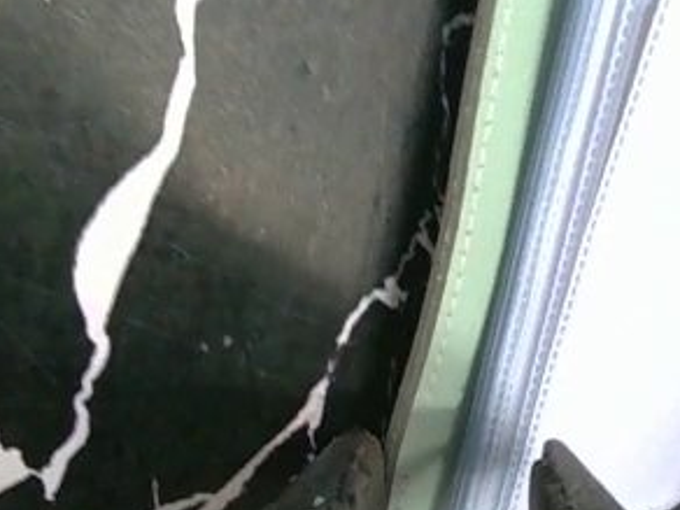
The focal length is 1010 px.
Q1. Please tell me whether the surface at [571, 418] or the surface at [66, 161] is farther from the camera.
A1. The surface at [571, 418], I'd say.

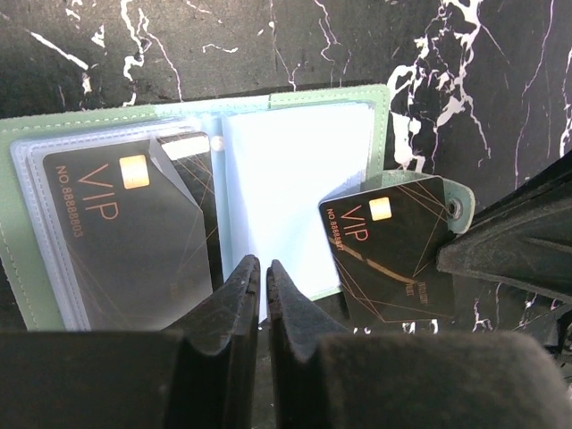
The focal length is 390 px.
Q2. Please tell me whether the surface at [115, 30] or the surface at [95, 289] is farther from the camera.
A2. The surface at [95, 289], I'd say.

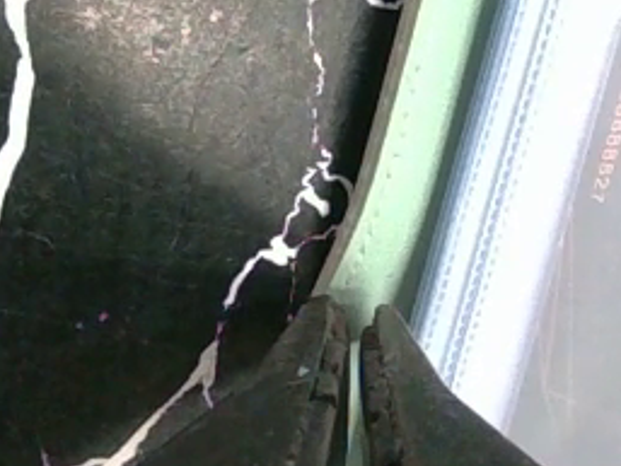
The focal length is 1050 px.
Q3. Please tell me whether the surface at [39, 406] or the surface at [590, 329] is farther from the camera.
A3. The surface at [590, 329], I'd say.

